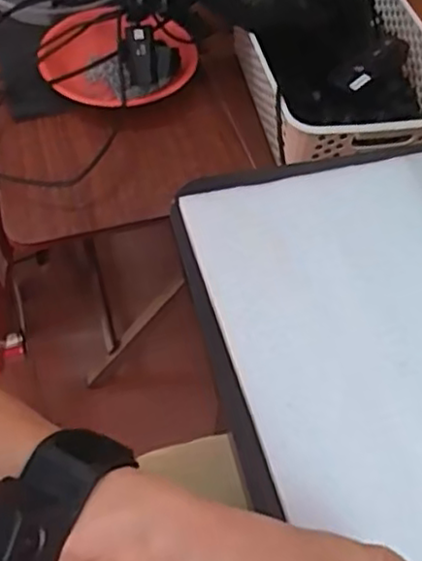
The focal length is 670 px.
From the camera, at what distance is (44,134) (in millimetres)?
781

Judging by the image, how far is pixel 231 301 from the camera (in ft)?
1.35

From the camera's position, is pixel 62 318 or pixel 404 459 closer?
pixel 404 459

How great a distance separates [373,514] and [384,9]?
66.9 centimetres

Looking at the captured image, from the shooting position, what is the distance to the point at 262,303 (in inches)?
16.19

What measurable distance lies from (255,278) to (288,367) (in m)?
0.06

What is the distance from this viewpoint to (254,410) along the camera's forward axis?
374 millimetres

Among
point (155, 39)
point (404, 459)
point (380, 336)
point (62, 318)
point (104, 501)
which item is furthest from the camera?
point (62, 318)

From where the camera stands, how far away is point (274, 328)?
1.322ft

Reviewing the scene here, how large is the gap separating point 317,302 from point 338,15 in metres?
0.41

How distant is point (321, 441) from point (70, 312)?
88.2 cm

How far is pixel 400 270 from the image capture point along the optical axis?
42.7 centimetres

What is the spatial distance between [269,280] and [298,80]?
393 mm

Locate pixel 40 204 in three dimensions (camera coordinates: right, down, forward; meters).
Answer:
(-0.181, -0.080, 0.705)

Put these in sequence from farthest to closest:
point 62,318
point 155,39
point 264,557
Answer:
point 62,318, point 155,39, point 264,557

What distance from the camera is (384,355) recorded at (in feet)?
1.29

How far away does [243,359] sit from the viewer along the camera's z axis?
393 mm

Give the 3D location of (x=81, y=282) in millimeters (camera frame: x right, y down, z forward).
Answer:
(-230, 1, 1210)

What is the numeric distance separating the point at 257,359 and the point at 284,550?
141 mm

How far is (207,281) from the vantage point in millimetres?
419

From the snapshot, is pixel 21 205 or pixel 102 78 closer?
pixel 21 205

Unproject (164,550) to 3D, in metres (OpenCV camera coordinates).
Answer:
(-0.018, 0.099, 0.273)

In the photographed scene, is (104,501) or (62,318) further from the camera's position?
(62,318)
